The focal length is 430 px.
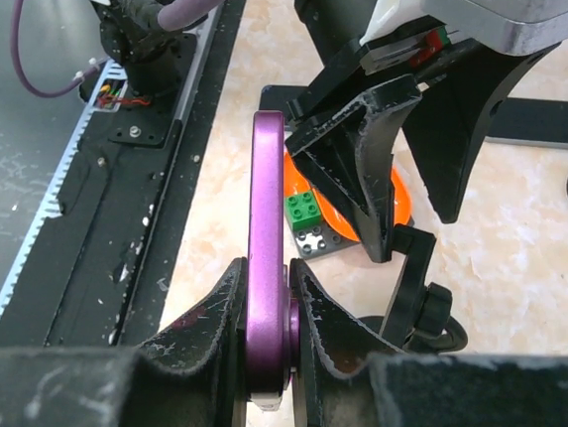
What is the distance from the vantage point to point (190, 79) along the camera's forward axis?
576mm

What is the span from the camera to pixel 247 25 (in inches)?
24.74

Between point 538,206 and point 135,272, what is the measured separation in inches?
17.53

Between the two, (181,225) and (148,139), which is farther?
(148,139)

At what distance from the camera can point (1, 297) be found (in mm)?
429

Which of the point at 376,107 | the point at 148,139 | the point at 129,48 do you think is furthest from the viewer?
the point at 148,139

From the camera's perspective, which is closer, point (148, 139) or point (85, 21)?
point (148, 139)

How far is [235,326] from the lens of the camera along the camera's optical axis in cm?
9.0

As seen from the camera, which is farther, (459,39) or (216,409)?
(459,39)

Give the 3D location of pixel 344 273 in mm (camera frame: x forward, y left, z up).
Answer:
(441, -62, -61)

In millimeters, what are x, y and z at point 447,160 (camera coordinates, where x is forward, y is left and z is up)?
(231, -88, 29)

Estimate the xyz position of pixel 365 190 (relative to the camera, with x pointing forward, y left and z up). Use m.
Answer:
(0.202, -0.038, 0.011)

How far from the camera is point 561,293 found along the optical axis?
427mm

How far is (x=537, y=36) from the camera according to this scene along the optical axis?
4.61 inches

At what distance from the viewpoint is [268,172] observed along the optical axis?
0.319 feet

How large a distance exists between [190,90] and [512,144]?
0.412m

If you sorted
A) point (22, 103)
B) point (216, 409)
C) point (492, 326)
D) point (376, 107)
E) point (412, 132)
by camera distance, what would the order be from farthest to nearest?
point (22, 103) → point (492, 326) → point (412, 132) → point (376, 107) → point (216, 409)

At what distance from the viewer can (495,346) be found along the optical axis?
0.404 m

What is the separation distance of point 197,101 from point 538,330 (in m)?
0.469

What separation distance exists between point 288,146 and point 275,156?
13.0 cm

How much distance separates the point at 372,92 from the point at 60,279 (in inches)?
15.69

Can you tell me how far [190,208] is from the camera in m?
0.489

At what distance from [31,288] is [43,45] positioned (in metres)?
0.376
